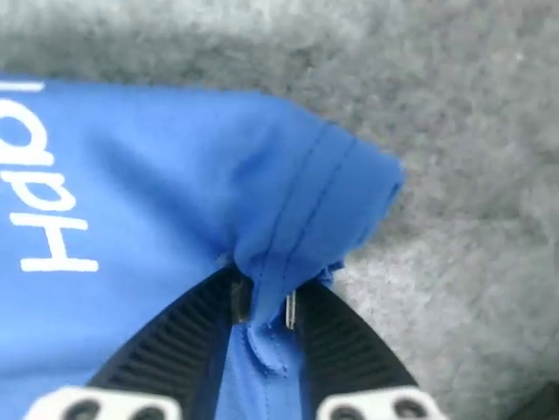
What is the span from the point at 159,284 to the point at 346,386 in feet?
0.241

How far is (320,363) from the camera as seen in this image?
8.9cm

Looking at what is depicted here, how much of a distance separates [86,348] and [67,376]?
0.015m

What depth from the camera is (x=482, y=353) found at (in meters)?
0.144

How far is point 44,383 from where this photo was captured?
138mm

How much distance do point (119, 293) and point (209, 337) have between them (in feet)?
0.160

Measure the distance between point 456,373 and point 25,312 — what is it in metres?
0.153

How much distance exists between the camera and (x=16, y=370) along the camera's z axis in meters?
0.134

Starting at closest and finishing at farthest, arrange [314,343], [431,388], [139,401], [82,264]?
[139,401] → [314,343] → [82,264] → [431,388]

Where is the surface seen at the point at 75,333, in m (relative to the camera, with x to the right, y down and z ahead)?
(-0.071, 0.041, 0.132)

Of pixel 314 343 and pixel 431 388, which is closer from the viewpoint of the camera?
pixel 314 343

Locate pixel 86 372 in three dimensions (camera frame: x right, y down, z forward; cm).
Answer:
(-7.0, 5.6, 13.8)

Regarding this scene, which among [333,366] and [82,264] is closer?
[333,366]

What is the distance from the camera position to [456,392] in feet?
0.506

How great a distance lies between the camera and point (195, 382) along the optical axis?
0.274 ft

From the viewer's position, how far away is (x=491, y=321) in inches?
5.39

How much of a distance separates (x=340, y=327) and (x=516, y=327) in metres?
0.077

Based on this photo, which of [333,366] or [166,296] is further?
[166,296]

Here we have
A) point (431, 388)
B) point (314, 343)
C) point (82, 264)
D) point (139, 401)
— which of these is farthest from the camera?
point (431, 388)

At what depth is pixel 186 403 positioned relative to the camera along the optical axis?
0.079 metres

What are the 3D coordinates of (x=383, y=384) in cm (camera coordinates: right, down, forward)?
(2.0, 3.6, 8.3)

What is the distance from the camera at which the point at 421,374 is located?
0.150 m
